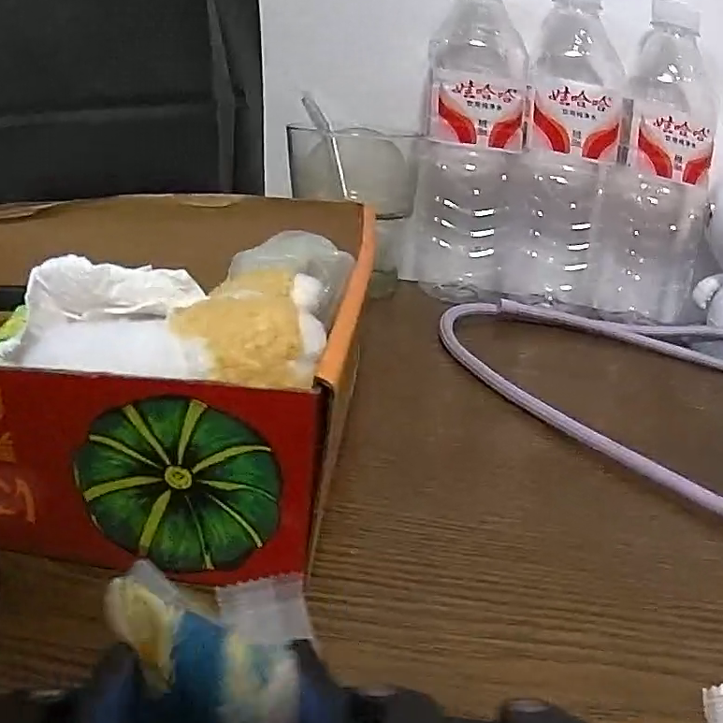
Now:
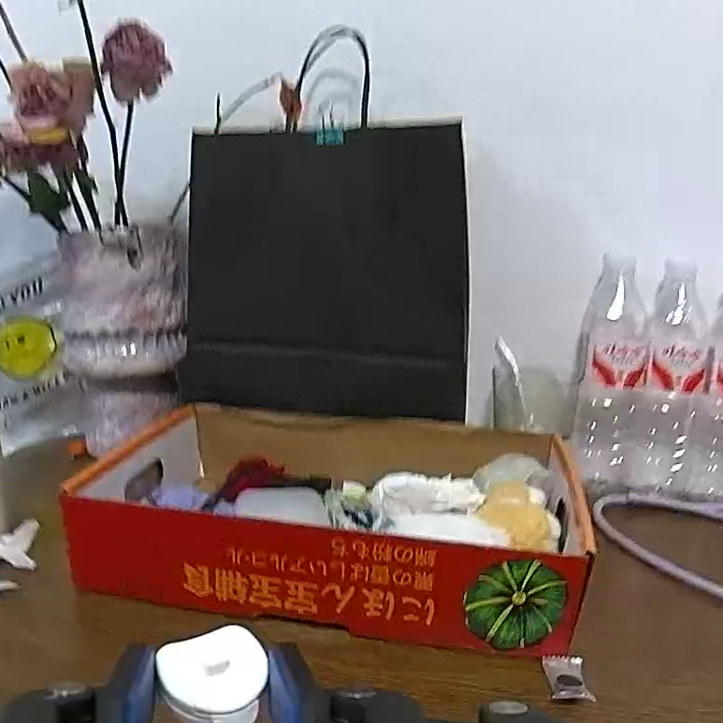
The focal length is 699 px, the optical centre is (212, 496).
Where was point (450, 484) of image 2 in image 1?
[143, 275]
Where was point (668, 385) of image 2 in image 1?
[560, 146]
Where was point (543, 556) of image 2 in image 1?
[220, 391]
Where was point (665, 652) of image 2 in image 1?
[524, 580]
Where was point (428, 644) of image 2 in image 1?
[48, 556]
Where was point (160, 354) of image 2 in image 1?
out of view
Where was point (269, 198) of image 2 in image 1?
out of view
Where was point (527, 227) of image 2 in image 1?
out of view
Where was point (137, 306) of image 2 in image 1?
out of view
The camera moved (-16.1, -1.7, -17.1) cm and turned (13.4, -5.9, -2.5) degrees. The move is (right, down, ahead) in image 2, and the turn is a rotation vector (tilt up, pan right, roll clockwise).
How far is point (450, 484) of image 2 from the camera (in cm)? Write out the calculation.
Match in image 1: (143, 275)
Lens distortion: too large to triangulate
Depth by eye ≈ 45.7 cm
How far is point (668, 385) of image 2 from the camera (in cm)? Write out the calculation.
Match in image 1: (560, 146)
Lens distortion: too large to triangulate
Depth by eye ≈ 52.8 cm
